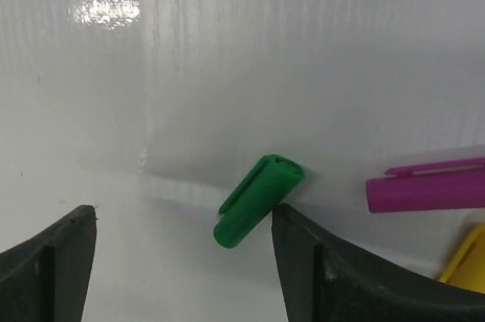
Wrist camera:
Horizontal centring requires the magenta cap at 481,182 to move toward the left.
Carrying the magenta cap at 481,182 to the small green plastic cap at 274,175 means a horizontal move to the left in the frame.
